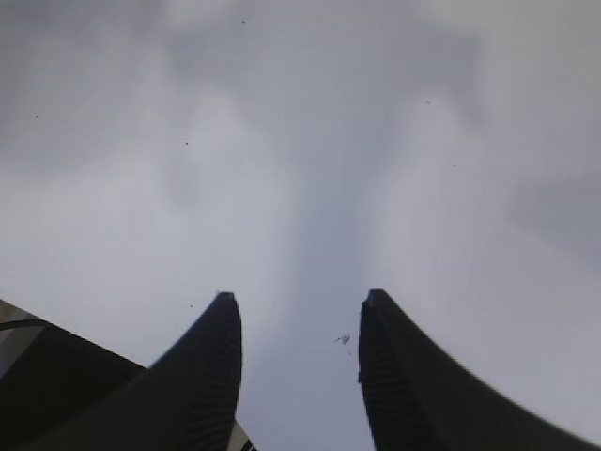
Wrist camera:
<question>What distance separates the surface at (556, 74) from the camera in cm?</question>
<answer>23.8</answer>
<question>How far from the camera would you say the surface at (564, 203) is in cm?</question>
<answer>24.8</answer>
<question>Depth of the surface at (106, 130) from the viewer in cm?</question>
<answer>26.9</answer>
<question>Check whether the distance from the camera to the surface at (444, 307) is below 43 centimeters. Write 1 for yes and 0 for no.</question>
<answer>1</answer>
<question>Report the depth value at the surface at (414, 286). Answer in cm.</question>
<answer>26.5</answer>
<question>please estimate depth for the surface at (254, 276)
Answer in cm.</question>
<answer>27.5</answer>
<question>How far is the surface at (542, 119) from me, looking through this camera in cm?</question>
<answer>24.2</answer>
